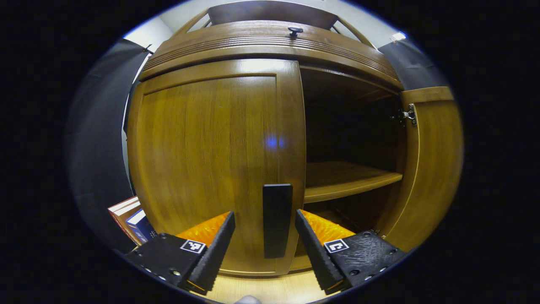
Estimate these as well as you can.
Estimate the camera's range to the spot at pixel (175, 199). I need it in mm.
150 mm.
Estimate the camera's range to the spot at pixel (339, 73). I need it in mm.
160 mm.
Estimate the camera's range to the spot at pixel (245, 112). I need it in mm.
147 mm.
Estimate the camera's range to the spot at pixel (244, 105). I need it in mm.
146 mm.
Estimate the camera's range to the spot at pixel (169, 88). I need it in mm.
132 mm.
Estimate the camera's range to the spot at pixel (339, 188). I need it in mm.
172 mm.
